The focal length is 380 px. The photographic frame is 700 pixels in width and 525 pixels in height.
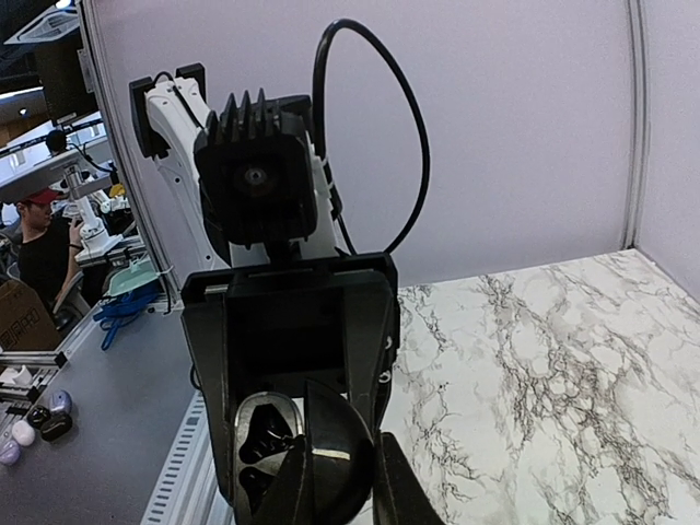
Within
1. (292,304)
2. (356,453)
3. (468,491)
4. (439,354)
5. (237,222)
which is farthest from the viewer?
(439,354)

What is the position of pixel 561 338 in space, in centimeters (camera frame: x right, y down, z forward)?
(32.0, 11.4, 47.5)

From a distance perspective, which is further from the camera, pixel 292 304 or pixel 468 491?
pixel 468 491

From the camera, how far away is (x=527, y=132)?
60.6 centimetres

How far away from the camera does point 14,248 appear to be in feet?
4.428

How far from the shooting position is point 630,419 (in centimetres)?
32.5

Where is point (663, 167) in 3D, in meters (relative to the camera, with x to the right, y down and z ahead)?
(0.620, -0.177, 0.524)

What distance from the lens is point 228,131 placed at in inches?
4.26

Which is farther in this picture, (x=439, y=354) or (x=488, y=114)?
(x=488, y=114)

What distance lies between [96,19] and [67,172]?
38.4cm

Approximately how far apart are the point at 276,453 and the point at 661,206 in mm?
803

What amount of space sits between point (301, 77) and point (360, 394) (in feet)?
1.930

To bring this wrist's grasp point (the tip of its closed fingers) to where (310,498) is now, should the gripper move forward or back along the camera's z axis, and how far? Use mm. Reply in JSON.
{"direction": "back", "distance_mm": 27}

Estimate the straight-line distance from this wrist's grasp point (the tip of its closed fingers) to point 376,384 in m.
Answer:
0.036

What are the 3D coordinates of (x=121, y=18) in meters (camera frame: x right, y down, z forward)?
(-0.412, -0.456, 0.526)

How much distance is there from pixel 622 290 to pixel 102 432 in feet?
2.905

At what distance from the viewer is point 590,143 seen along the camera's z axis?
60.3cm

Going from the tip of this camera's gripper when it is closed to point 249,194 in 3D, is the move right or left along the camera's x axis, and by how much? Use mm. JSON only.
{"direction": "left", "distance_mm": 32}

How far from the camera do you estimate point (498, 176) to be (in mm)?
648

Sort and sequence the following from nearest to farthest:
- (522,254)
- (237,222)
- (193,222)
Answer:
1. (237,222)
2. (193,222)
3. (522,254)

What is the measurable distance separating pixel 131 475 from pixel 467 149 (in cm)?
73.5

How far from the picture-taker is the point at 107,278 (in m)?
1.212

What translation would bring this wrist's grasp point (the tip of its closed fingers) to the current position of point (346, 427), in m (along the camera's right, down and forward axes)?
(0.000, -0.008, 0.000)

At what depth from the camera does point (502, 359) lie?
472 millimetres

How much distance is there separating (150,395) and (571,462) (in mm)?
593

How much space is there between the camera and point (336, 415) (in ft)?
0.313
